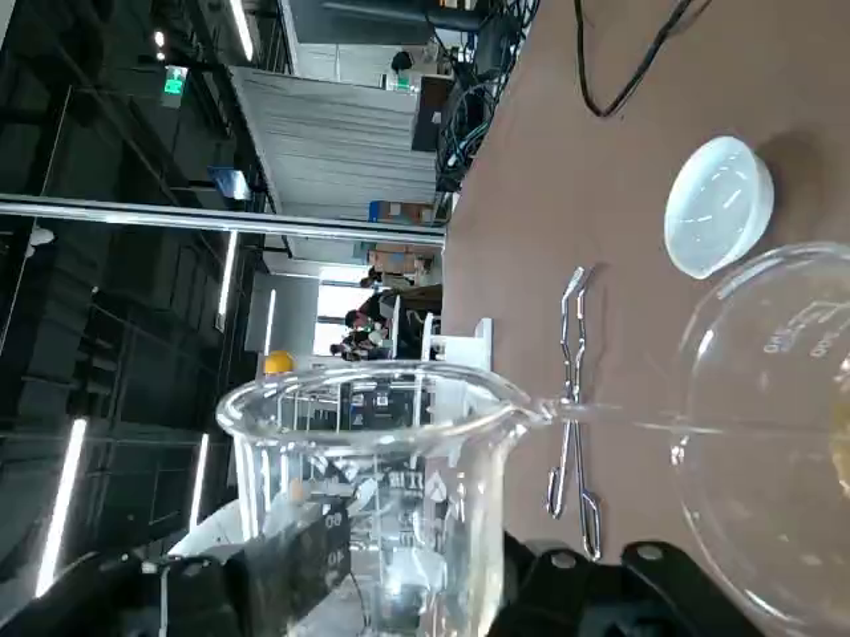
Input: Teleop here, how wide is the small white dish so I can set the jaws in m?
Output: ~0.064 meters
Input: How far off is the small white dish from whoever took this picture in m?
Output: ~0.251 meters
